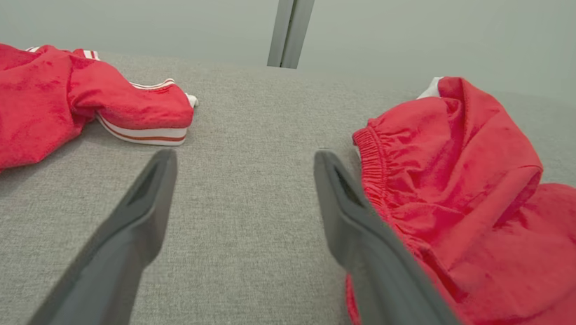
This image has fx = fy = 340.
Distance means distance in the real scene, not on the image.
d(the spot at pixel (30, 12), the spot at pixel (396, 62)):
0.847 m
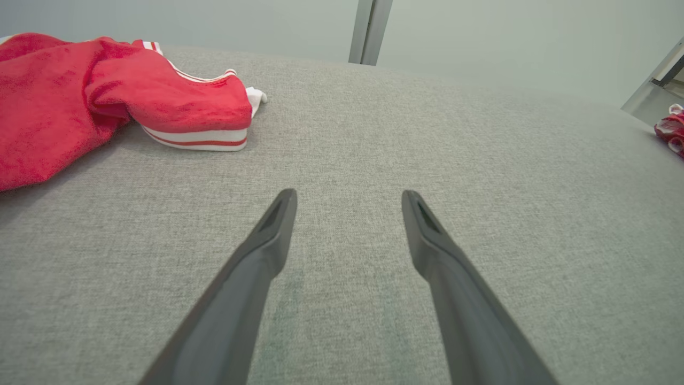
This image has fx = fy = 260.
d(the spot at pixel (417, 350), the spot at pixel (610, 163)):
0.321 m
